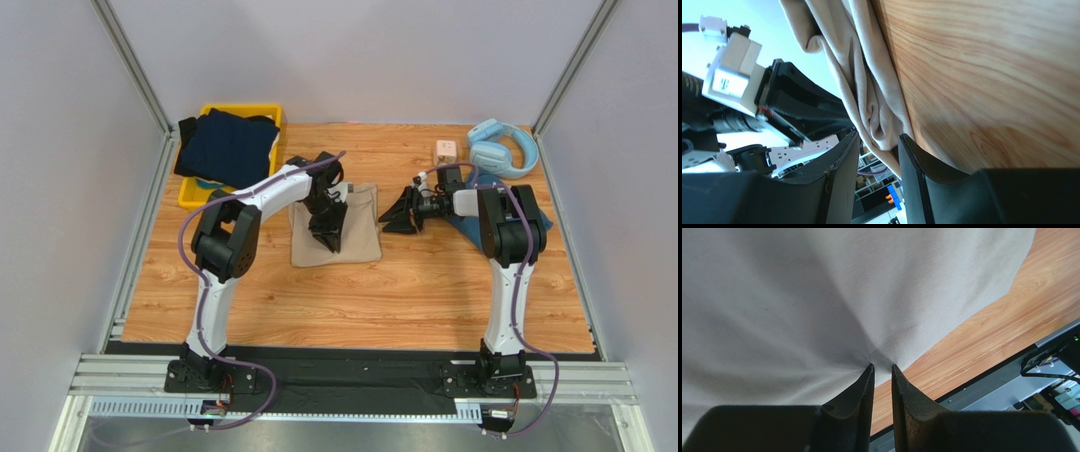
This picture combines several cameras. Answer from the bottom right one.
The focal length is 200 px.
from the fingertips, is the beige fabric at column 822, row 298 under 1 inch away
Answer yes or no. no
